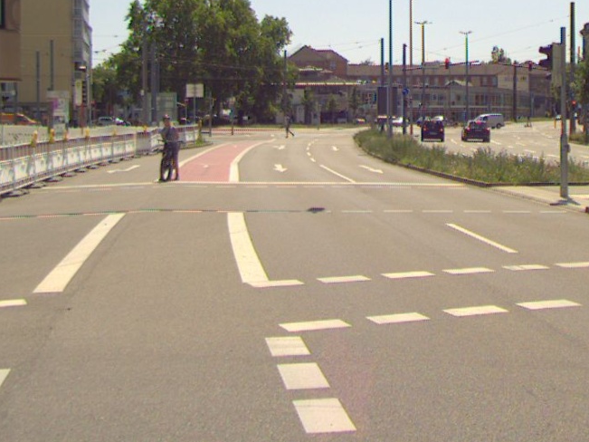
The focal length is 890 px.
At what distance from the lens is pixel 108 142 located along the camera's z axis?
35.2 m

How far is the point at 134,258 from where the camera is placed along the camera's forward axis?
31.0 ft

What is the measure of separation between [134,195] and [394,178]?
735 cm

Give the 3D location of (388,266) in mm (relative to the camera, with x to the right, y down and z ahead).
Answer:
(953, 436, 8982)

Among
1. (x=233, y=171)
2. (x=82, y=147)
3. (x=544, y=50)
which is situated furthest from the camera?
(x=82, y=147)

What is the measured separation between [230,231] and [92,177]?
11.3 m

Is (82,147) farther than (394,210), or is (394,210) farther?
(82,147)

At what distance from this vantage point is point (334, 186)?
62.0 feet

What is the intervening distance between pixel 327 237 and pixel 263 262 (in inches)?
58.9

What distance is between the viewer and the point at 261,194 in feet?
55.2

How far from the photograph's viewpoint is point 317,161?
29.3 m

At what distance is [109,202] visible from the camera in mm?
15120

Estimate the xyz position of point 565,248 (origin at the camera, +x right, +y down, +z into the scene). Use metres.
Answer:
(3.20, 0.32, 10.35)

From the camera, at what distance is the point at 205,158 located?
29927 mm

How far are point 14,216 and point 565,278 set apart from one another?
332 inches

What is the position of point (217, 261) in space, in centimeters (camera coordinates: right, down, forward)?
(-76, 37, 922)

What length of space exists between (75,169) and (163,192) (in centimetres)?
943

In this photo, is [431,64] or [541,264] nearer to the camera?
[541,264]

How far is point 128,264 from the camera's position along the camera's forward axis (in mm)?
9040

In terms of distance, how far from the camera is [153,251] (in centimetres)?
995

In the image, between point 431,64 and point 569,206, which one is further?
point 431,64

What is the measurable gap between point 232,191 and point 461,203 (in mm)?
4567

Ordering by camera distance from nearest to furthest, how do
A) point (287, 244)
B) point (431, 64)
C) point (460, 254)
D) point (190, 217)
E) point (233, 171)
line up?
point (460, 254) → point (287, 244) → point (190, 217) → point (233, 171) → point (431, 64)
